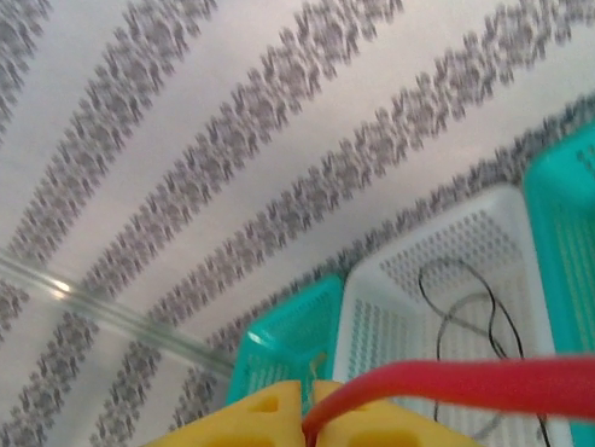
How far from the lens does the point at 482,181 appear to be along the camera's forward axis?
0.58 metres

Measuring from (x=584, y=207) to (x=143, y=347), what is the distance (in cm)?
80.2

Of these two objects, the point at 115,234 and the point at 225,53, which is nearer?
the point at 225,53

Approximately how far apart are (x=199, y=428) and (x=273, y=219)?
24.18 inches

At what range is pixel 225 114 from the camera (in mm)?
561

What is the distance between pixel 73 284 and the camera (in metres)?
0.88

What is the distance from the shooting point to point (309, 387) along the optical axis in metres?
0.76

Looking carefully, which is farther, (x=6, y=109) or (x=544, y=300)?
(x=6, y=109)

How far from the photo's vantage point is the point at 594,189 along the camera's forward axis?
0.47 metres

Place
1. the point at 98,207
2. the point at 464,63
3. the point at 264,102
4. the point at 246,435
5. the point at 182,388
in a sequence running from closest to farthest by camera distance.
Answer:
the point at 246,435
the point at 464,63
the point at 264,102
the point at 98,207
the point at 182,388

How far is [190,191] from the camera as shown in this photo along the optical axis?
668mm

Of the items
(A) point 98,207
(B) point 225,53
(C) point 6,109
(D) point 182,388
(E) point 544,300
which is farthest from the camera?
(D) point 182,388

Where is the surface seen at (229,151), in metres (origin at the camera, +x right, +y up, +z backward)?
(-0.085, 0.091, -0.602)

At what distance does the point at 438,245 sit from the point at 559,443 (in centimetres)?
28.3

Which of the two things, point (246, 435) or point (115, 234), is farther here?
point (115, 234)

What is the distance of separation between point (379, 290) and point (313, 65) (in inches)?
12.10

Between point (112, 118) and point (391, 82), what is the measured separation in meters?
0.34

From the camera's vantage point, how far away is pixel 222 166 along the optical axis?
2.046 ft

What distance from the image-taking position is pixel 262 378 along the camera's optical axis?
796mm

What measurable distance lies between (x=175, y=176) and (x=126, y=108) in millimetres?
113

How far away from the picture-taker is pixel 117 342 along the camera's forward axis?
3.004ft

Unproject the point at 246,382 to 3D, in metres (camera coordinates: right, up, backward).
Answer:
(-0.083, -0.261, -0.780)

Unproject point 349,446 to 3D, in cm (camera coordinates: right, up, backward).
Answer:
(0.8, -3.3, -6.9)
